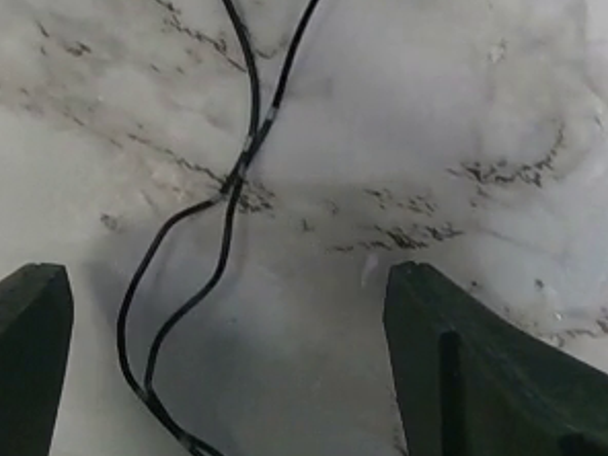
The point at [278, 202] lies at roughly 156 mm from the camera.
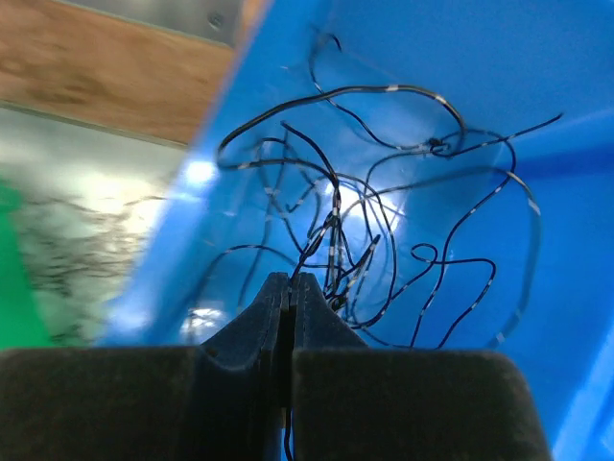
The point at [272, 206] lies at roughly 210 mm from the camera.
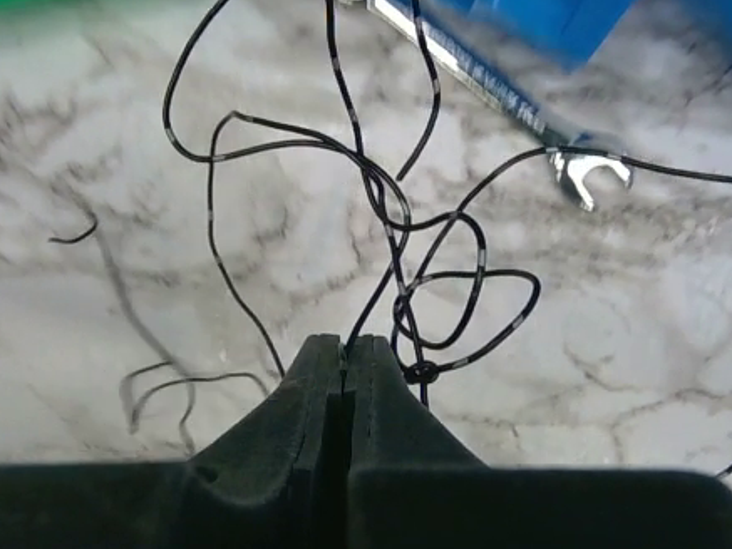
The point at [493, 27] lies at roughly 263 mm from the camera.
